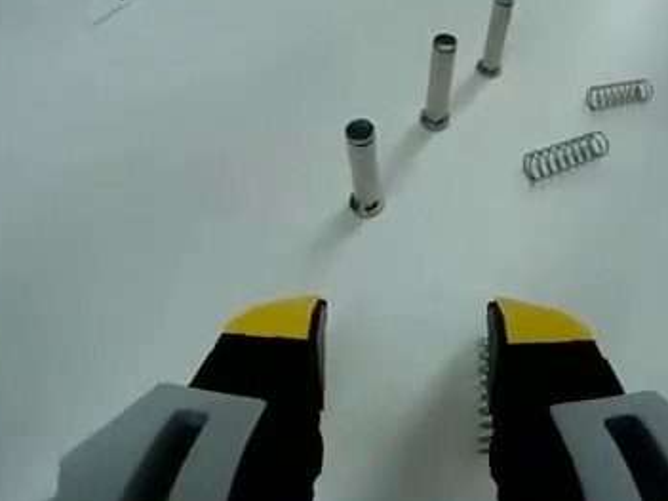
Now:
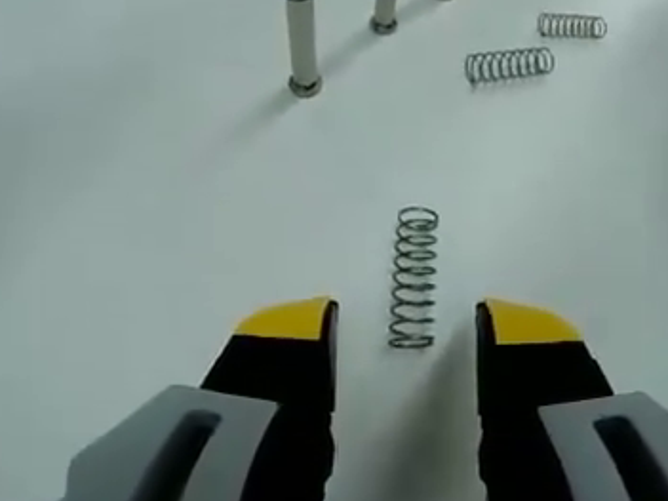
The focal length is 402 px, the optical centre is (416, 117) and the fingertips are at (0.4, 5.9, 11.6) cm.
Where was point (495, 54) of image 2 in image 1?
[551, 148]
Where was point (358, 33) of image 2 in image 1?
[410, 130]
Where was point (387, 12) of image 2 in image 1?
[439, 109]
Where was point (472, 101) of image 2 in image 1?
[531, 195]
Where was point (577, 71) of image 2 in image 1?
[626, 141]
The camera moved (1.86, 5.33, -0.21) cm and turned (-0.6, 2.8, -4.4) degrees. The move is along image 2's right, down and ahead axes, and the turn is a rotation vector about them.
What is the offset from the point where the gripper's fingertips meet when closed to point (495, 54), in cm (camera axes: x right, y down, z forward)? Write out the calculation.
In image 1: (551, 148)
Lens distortion: small
Without the rotation = (551, 148) rotated by (0.6, -2.8, 4.4) degrees = (527, 153)
Parallax in y = 153 - 54 = 99 px
Pixels from centre = 153 - 117 = 36 px
Depth = (focal length * move down - pixels from centre * move ahead) / parallax = (402 * 5.33 - 36 * (-0.21)) / 99 = (2142.66 - (-7.56)) / 99 = 2150.22 / 99 = 21.7 cm
Right of the camera ~ 4.4 cm
Down from the camera ~ -3.5 cm
Offset = (right, down, depth) - fingertips = (4.4, -3.5, 21.7) - (0.4, 5.9, 11.6) = (4.0, -9.4, 10.1) cm
Between the fingers? no
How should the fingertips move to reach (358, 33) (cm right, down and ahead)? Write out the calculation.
In image 1: (410, 130)
Lens distortion: small
Without the rotation = (410, 130) rotated by (0.6, -2.8, 4.4) degrees = (390, 125)
Parallax in y = 125 - 33 = 92 px
Pixels from centre = 125 - 117 = 8 px
Depth = (focal length * move down - pixels from centre * move ahead) / parallax = (402 * 5.33 - 8 * (-0.21)) / 92 = (2142.66 - (-1.68)) / 92 = 2144.34 / 92 = 23.3 cm
Right of the camera = (x - centre x) * depth / focal length = (358 - 416) * 23.3 / 402 = -3.4 cm
Down from the camera = (y - centre y) * depth / focal length = (33 - 117) * 23.3 / 402 = -4.9 cm
Offset = (right, down, depth) - fingertips = (-3.4, -4.9, 23.3) - (0.4, 5.9, 11.6) = (-3.8, -10.8, 11.7) cm
Between the fingers? no
